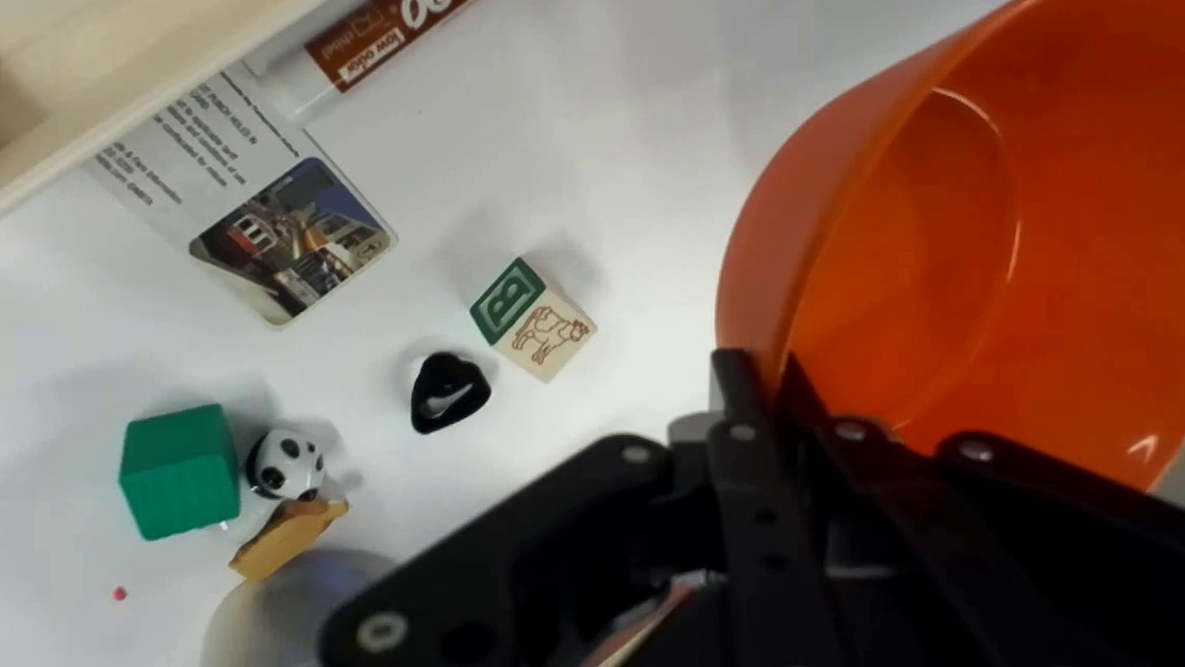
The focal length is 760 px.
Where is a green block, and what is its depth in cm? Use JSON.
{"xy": [179, 452], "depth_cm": 24.7}
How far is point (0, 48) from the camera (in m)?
0.199
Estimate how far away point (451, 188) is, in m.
0.268
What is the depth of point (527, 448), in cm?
33.6
